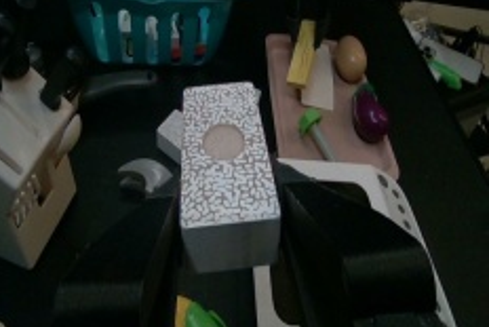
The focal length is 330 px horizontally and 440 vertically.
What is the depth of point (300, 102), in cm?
46.7
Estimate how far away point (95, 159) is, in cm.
37.8
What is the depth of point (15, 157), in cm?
23.0
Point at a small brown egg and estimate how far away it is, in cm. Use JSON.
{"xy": [350, 58], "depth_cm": 49.0}
